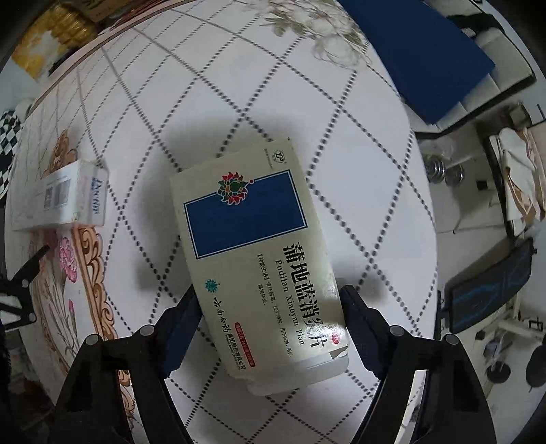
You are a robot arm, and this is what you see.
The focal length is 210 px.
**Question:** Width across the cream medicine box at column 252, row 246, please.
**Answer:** about 6 cm

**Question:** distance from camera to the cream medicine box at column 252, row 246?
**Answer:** about 9 cm

